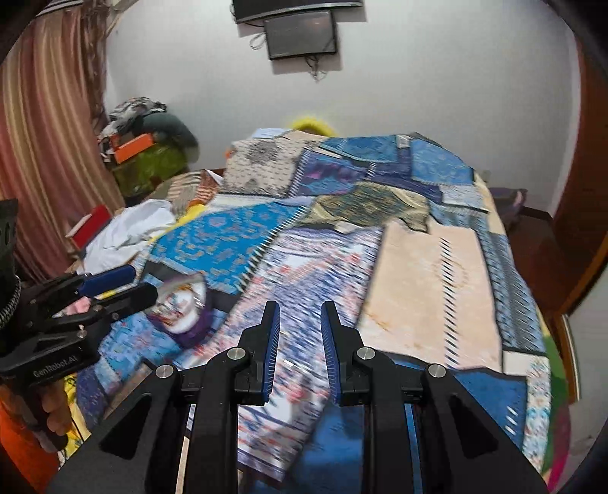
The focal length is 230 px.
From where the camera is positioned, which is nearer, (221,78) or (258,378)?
(258,378)

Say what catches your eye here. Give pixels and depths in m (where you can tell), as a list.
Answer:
- orange box (133, 148): 1.160 m
- patchwork bedspread (429, 274): 0.267 m
- small round open container (182, 304): 0.279 m
- striped curtain (49, 133)

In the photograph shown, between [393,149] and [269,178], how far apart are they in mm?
430

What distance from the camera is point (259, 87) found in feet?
4.014

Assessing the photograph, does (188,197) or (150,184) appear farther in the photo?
(150,184)

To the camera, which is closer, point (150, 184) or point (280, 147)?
point (280, 147)

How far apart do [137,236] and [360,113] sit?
4.400 ft

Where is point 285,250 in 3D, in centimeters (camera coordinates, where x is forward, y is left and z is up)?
(35.4, 1.7, 0.2)

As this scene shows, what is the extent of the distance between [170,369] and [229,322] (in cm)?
22.1

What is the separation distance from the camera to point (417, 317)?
0.213m

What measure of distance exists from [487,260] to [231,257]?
0.397 meters

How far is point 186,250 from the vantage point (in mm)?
370

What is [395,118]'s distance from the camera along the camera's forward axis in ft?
3.839

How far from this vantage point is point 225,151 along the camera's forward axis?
1.600 meters

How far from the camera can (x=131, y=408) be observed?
44mm

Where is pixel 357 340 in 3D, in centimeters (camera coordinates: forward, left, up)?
(8.6, -2.4, -3.5)

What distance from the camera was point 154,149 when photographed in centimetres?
131.2

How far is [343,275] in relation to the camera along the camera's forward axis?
255 millimetres
